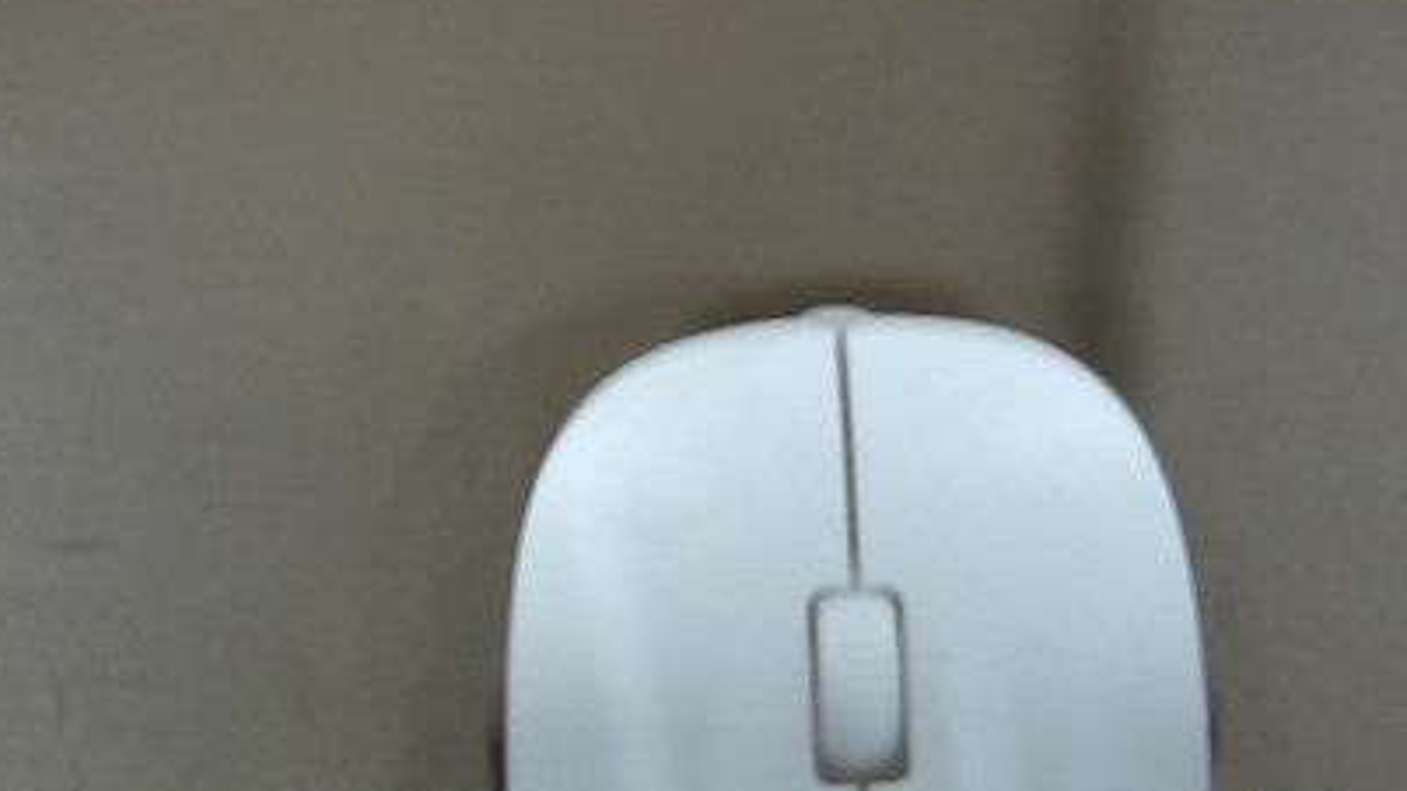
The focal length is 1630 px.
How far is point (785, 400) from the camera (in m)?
0.130
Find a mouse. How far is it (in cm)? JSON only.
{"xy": [855, 729], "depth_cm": 12.9}
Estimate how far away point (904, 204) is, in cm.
14.1
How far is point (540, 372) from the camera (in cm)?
14.4
